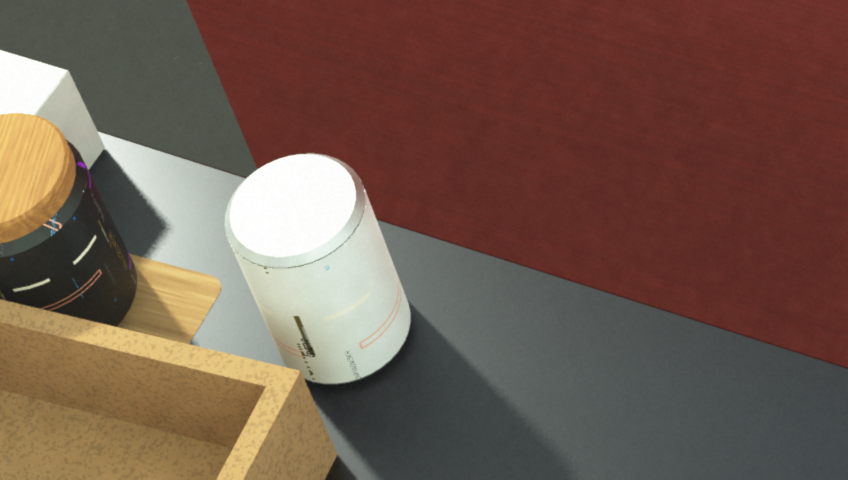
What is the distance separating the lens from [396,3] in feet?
6.860

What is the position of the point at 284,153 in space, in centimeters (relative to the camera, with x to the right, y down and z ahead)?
(-10.9, -6.8, 234.6)

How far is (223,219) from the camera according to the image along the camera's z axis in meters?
1.675

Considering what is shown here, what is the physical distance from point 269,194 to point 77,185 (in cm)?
11.4

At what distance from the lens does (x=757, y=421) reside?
4.952ft

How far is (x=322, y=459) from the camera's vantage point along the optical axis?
1.541 meters

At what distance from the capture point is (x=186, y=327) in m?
1.632

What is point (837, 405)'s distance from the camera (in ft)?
4.936

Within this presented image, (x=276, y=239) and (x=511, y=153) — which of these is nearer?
(x=276, y=239)

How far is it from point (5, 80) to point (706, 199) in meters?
0.592

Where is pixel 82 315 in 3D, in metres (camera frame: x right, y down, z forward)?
(-0.184, 0.041, 1.612)

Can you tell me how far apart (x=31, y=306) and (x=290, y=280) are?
16.6cm

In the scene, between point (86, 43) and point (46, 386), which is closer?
point (46, 386)

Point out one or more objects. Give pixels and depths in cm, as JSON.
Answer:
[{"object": "can", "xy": [318, 268], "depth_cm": 150.6}]

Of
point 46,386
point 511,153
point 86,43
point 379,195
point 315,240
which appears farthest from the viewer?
point 86,43

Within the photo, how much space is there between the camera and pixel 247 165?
2.818 m

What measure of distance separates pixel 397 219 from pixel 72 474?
0.782 m

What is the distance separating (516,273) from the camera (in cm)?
160.4
